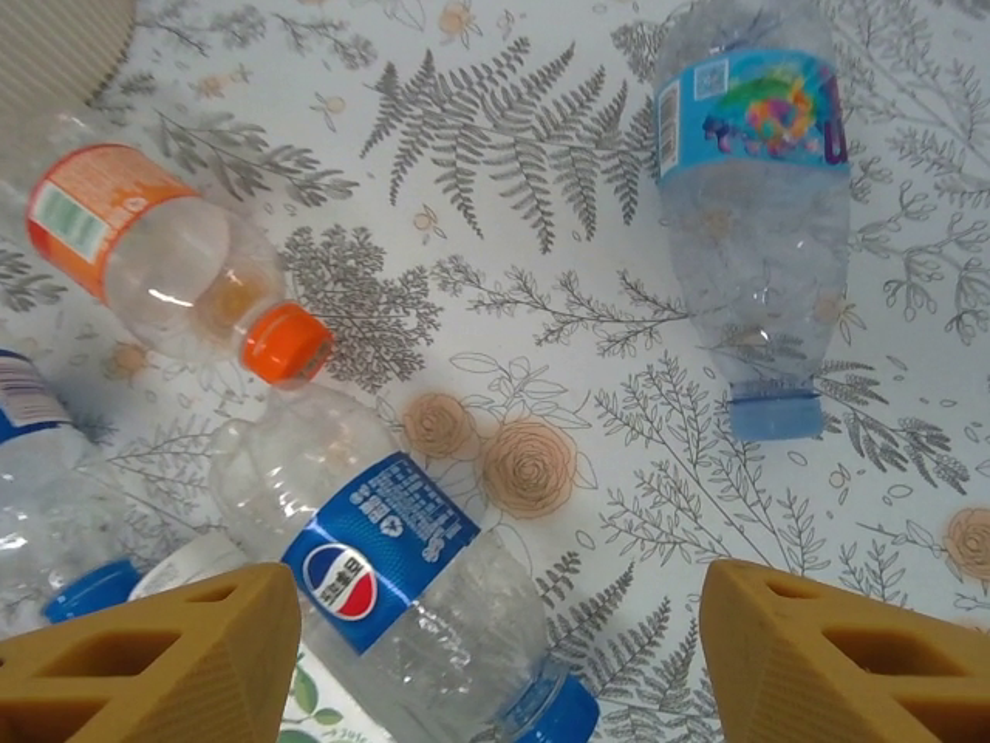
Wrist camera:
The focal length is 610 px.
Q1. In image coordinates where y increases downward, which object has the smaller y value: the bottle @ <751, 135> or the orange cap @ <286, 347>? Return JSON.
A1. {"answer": "the bottle"}

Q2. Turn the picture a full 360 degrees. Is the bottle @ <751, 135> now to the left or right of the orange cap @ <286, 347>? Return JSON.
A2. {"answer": "right"}

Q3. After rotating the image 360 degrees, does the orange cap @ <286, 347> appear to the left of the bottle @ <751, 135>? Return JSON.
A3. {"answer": "yes"}

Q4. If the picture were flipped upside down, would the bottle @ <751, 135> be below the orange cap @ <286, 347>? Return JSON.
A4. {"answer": "yes"}

